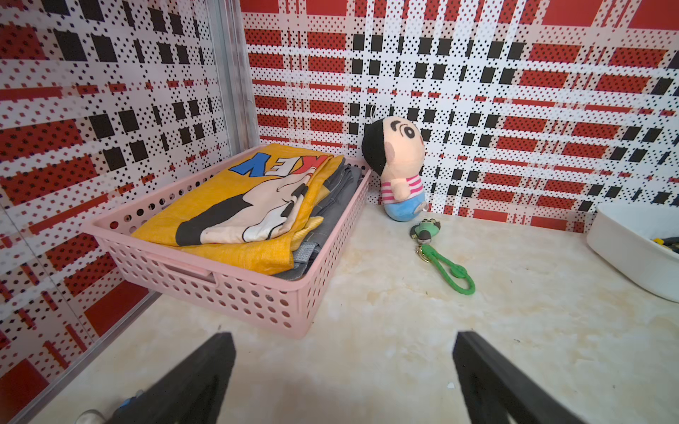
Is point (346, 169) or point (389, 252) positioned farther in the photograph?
point (346, 169)

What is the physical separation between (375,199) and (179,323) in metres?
0.377

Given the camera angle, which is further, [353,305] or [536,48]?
[536,48]

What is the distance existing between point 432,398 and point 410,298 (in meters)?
0.104

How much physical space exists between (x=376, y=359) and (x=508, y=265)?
0.859ft

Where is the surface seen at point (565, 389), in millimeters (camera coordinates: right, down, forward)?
(206, 157, 220)

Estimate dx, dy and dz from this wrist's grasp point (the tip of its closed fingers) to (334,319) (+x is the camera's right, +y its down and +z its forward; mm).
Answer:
(-10, 66, 174)

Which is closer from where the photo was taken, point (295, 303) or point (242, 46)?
point (295, 303)

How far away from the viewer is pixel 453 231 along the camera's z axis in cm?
43.2

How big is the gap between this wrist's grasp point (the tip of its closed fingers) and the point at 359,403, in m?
0.150

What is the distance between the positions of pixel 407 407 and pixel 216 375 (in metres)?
0.182

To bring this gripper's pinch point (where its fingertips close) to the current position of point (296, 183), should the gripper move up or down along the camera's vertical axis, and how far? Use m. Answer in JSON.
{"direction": "up", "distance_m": 0.084}

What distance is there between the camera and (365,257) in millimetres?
361

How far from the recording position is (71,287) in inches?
9.92

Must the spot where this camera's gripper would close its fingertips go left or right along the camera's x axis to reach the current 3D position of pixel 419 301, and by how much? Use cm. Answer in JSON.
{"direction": "right", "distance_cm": 9.4}

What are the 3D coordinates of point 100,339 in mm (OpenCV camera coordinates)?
(-291, 146, 286)

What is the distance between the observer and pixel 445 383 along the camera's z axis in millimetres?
220

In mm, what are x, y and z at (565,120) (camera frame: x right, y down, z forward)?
(392, -147, 420)

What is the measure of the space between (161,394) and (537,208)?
637 mm

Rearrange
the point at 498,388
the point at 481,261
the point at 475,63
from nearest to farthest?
the point at 498,388
the point at 481,261
the point at 475,63

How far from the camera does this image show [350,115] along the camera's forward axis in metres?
0.473

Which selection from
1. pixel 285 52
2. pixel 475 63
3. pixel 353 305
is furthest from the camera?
pixel 285 52

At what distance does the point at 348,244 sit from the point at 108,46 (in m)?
0.363

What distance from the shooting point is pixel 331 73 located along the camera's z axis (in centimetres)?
44.1

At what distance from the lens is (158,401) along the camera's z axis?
6.2 cm

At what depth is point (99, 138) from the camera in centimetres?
25.9

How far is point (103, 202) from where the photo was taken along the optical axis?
0.887 feet
